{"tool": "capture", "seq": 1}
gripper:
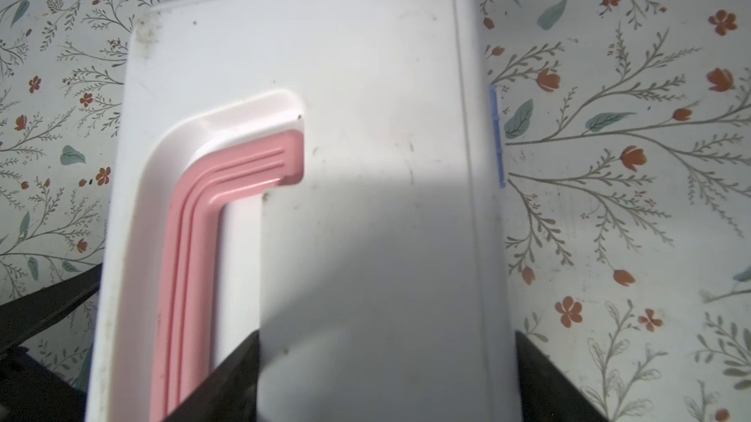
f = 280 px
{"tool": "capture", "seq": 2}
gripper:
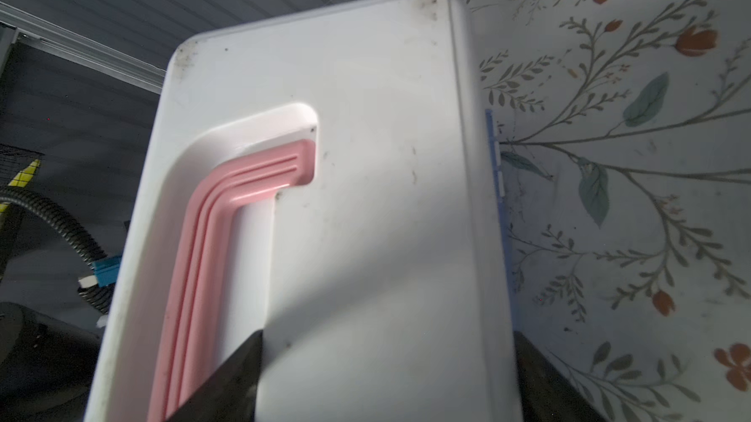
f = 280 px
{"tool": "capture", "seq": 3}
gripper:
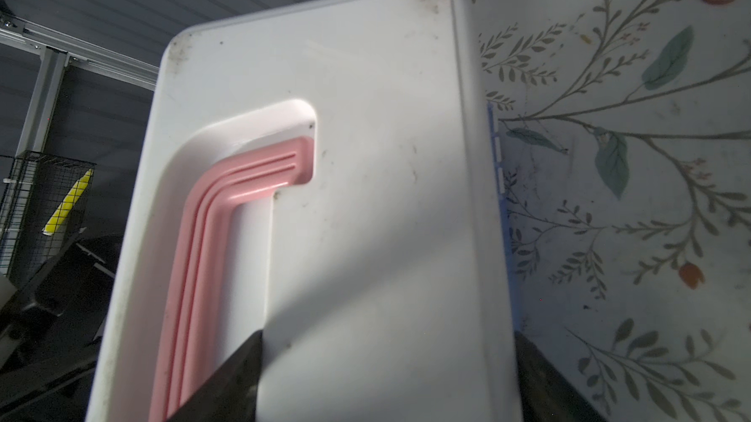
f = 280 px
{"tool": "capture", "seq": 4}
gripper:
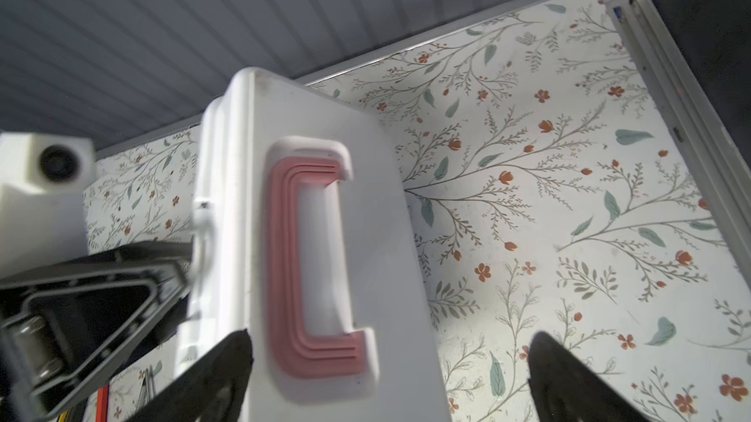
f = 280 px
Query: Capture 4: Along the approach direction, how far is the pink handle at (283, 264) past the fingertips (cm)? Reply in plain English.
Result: Along the gripper's pointing direction, the pink handle at (283, 264) lies ahead of the fingertips by 5.8 cm.
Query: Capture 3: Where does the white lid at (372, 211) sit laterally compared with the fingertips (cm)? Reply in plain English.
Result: To be in line with the white lid at (372, 211), the fingertips should slide 0.4 cm left.
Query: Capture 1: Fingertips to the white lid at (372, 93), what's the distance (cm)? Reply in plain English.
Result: The separation between the fingertips and the white lid at (372, 93) measures 7.8 cm.
